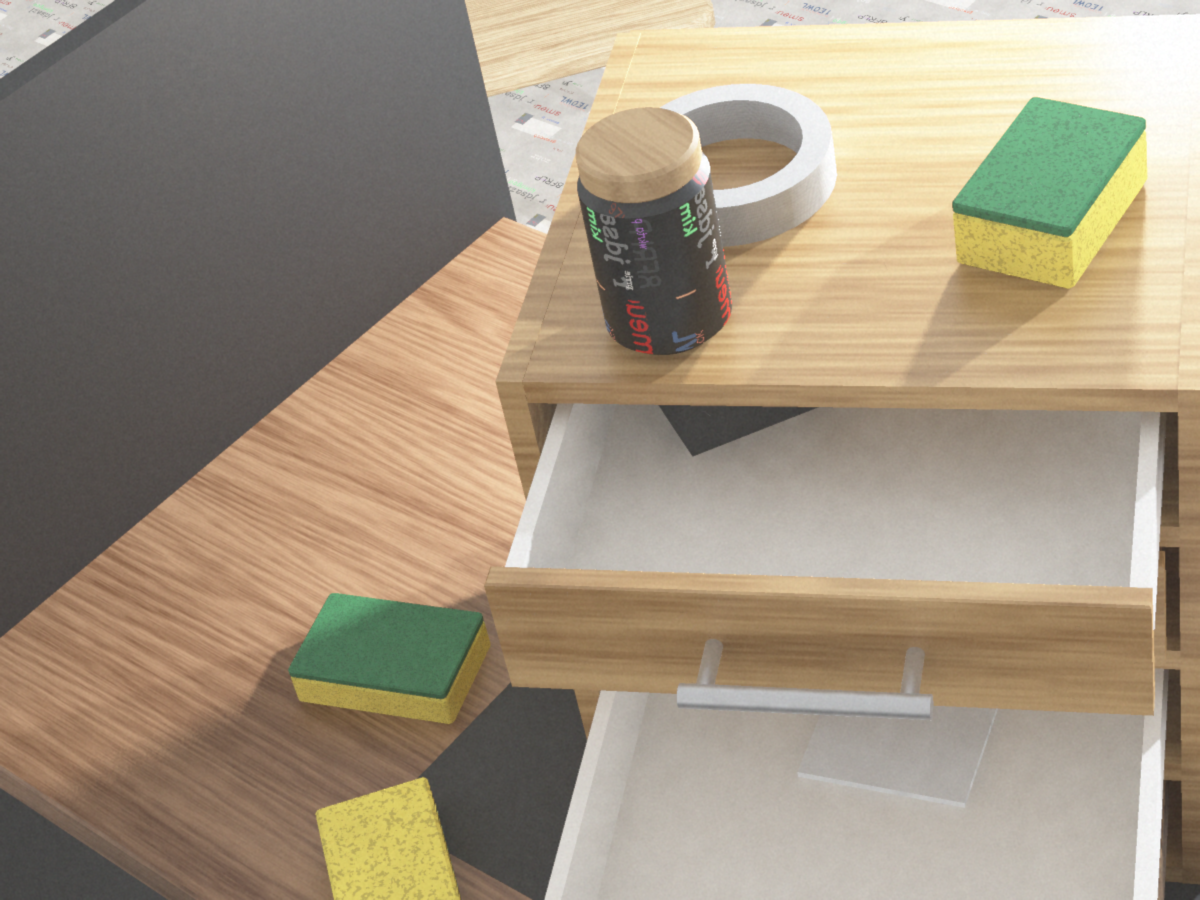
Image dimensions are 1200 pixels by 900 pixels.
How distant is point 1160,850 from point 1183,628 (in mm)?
133

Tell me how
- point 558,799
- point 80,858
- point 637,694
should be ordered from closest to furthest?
point 637,694
point 558,799
point 80,858

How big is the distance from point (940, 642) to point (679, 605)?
0.113 meters

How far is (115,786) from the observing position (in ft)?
4.835

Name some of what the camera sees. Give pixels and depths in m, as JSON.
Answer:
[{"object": "jar", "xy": [653, 230], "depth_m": 1.082}]

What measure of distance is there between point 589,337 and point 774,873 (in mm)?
288

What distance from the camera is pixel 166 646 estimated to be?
1.556 m

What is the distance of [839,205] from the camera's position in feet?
3.939

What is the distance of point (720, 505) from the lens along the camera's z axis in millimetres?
1175

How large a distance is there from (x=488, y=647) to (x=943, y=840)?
382 mm

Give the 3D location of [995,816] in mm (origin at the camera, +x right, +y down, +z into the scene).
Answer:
(198, 184, 1222)

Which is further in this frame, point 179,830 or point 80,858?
point 80,858

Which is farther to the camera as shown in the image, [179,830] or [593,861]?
[179,830]

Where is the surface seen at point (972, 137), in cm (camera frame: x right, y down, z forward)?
(18.7, -15.7, 122.4)

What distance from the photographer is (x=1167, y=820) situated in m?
1.302

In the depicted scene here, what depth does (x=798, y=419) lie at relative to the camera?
3.975 feet

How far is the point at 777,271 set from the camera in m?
1.170

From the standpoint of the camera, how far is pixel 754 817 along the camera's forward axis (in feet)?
4.089
